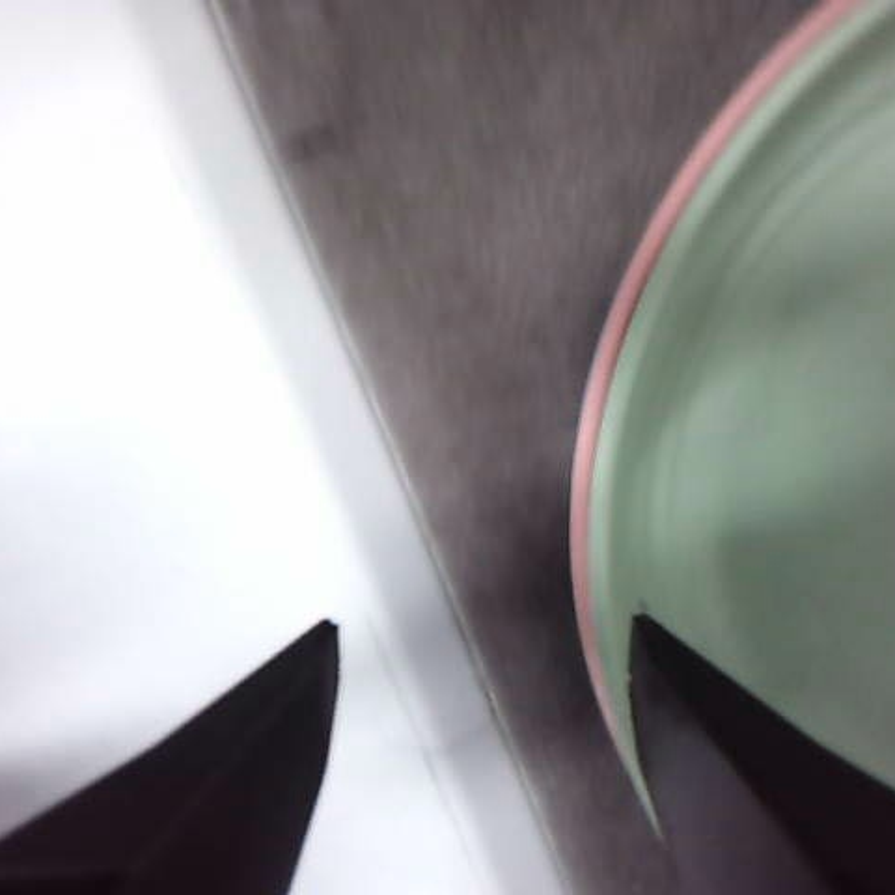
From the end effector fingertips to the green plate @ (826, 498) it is 9 cm.
